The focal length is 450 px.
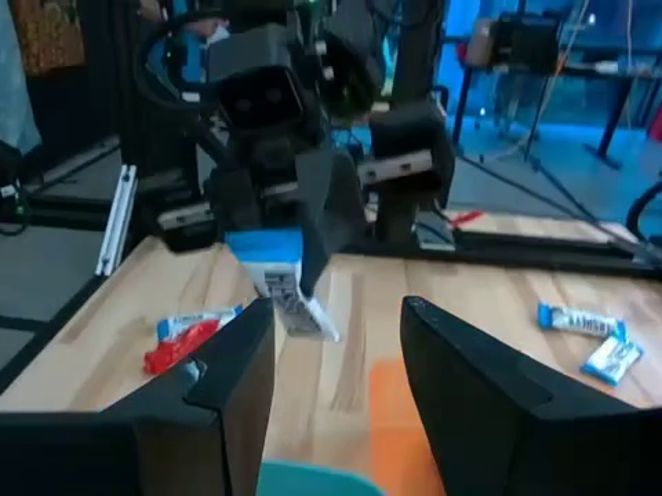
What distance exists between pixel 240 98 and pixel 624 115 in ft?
16.48

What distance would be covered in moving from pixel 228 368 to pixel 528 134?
4679mm

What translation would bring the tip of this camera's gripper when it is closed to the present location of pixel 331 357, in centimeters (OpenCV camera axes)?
(-0.5, 9.2, 34.1)

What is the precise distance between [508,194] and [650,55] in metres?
2.19

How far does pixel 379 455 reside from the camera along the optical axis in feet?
1.16

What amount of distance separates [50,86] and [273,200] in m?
3.48

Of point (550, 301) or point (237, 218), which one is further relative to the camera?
point (550, 301)

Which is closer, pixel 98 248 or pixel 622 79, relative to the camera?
pixel 98 248

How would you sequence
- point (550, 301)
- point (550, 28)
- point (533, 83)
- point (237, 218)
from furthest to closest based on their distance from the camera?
1. point (533, 83)
2. point (550, 28)
3. point (550, 301)
4. point (237, 218)

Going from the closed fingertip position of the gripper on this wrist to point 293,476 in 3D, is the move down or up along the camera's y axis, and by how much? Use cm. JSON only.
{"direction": "down", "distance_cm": 11.2}

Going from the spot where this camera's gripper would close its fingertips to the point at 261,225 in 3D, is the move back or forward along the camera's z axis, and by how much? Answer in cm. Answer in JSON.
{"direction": "forward", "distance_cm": 12.6}

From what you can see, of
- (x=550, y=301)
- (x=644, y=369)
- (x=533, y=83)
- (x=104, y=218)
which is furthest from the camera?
(x=533, y=83)

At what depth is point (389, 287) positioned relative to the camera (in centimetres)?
57.3

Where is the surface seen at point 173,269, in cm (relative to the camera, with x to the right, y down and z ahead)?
(-20.6, 2.8, 57.2)

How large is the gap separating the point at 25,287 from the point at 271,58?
212.9 cm

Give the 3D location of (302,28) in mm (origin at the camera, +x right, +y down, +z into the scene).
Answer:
(-18, -138, 279)

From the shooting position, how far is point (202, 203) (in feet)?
0.90

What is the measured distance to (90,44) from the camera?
3.14 meters

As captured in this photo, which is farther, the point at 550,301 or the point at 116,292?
the point at 550,301

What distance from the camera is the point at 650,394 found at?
439 mm

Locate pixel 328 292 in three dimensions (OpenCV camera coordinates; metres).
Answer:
(-0.004, 0.054, 0.551)

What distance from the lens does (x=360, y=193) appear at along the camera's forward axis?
0.25 m

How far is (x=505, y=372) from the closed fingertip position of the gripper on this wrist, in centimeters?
4.4

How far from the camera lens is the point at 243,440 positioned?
0.225 ft

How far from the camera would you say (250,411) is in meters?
0.07

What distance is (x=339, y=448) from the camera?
1.173 feet

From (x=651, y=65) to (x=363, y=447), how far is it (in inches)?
195.90
